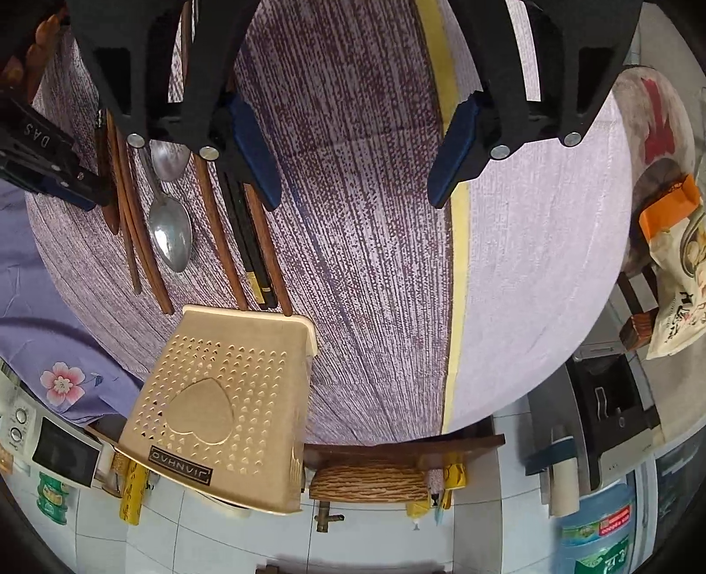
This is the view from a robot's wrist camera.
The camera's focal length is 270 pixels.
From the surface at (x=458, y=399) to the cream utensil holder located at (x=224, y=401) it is 11 inches.
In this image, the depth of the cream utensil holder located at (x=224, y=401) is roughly 6 inches.
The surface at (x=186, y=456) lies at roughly 5 inches from the camera.
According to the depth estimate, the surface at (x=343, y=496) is 22 inches from the camera.
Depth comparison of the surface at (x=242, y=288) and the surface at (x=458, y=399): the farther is the surface at (x=458, y=399).
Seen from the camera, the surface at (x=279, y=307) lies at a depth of 8 inches.
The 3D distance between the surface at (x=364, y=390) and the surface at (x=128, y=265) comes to 12 inches.
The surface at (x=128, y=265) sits 8 inches from the camera.
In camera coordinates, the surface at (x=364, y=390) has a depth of 12 inches.
